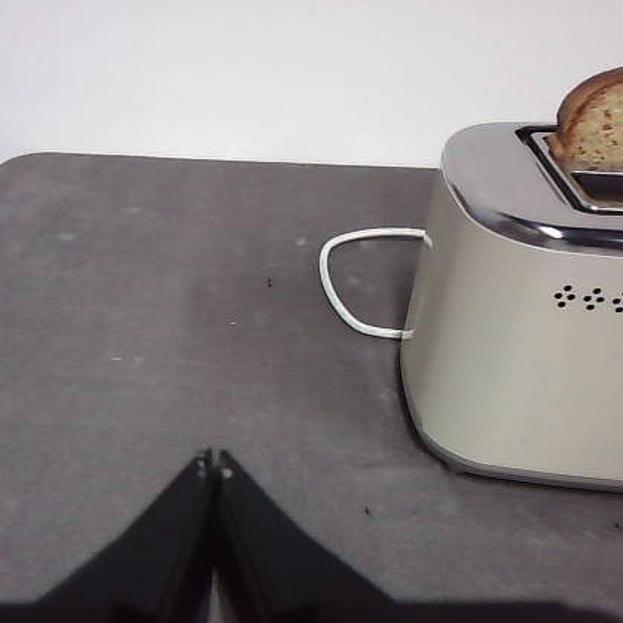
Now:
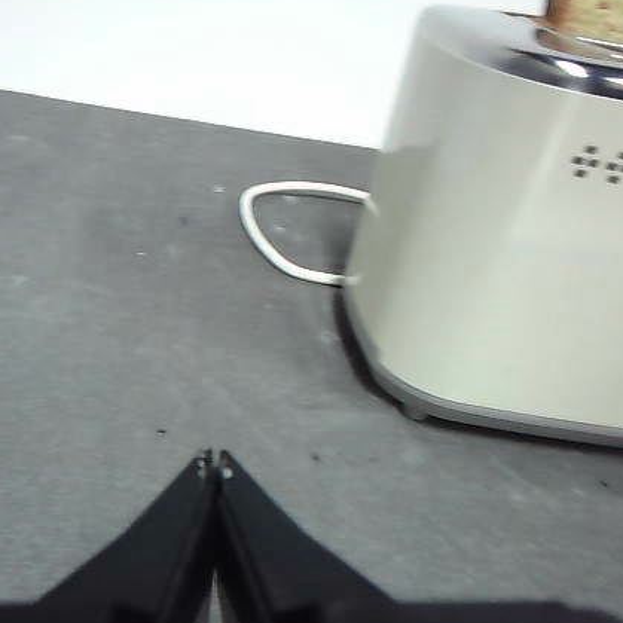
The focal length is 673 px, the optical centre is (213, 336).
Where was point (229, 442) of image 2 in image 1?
[300, 501]
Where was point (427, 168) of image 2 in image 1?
[443, 287]
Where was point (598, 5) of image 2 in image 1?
[602, 127]
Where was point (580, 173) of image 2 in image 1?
[561, 304]
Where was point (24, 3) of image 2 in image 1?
[127, 82]
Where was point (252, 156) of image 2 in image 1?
[333, 198]
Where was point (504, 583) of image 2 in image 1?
hidden
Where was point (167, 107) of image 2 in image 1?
[257, 153]
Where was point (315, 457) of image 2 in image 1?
[367, 511]
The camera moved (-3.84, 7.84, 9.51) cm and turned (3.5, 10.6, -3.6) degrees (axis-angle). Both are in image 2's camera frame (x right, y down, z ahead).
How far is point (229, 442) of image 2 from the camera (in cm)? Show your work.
In image 1: (300, 501)
Lens distortion: small
Corrected for the turn = (300, 501) rotated by (-3.5, -10.6, 3.6) degrees = (163, 546)
Shift in y = 546 − 442 = 104 px
Pixels from centre = 546 − 336 = 210 px
Depth = (focal length × move down − pixels from centre × move ahead) ÷ shift = (673 × 7.84 − 210 × 9.51) ÷ 104 = (5276.32 − 1997.1) ÷ 104 = 3279.22 ÷ 104 = 31.5 cm
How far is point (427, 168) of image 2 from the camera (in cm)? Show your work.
In image 1: (443, 287)
Lens distortion: small
Corrected for the turn = (443, 287) rotated by (-3.5, -10.6, 3.6) degrees = (312, 340)
Shift in y = 340 − 168 = 172 px
Pixels from centre = 340 − 336 = 4 px
Depth = (focal length × move down − pixels from centre × move ahead) ÷ shift = (673 × 7.84 − 4 × 9.51) ÷ 172 = (5276.32 − 38.04) ÷ 172 = 5238.28 ÷ 172 = 30.5 cm
